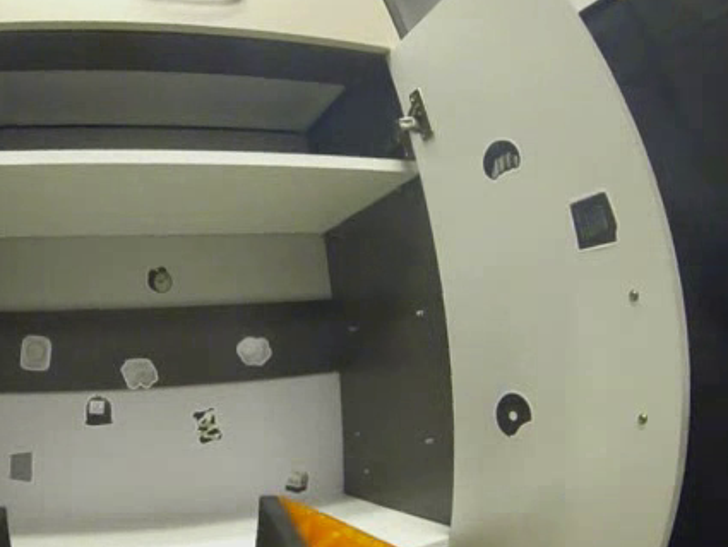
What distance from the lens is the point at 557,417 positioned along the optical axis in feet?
1.324

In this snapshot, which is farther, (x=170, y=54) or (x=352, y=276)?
(x=352, y=276)

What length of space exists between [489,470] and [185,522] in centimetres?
42.7

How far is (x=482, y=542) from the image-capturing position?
1.518ft

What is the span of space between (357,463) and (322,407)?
0.368 feet

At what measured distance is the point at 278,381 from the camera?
76.8 centimetres

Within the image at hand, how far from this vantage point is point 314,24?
0.561 m

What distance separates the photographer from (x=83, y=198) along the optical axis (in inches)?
20.04

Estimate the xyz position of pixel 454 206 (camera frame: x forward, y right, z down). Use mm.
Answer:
(534, 92, -71)

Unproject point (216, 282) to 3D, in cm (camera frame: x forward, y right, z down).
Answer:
(73.0, -20.1, 1.4)

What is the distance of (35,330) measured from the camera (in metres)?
0.604

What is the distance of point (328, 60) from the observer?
60.9 cm

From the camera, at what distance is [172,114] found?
2.204ft

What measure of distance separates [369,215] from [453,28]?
0.301 metres

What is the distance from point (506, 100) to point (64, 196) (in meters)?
0.443

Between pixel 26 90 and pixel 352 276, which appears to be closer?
pixel 26 90
